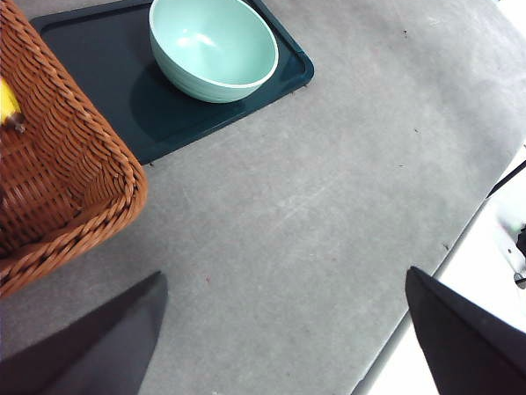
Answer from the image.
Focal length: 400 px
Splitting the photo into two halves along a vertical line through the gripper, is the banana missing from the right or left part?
right
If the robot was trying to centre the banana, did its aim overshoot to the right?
yes
